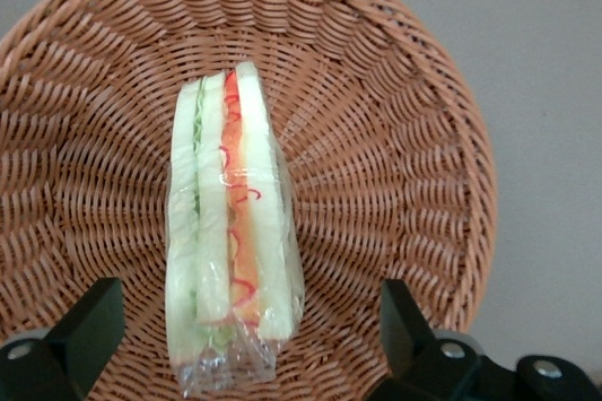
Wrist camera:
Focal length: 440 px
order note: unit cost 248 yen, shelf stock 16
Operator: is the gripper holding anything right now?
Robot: No, the jaws are open and not gripping anything.
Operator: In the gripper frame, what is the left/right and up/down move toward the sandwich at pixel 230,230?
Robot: Left 1.1 cm; up 1.4 cm.
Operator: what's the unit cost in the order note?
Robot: 248 yen
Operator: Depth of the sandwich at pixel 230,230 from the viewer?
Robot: 18.2 cm.
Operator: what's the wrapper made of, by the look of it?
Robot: It looks like thin clear plastic.
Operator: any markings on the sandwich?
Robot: It has thin red squiggly lines on its side.
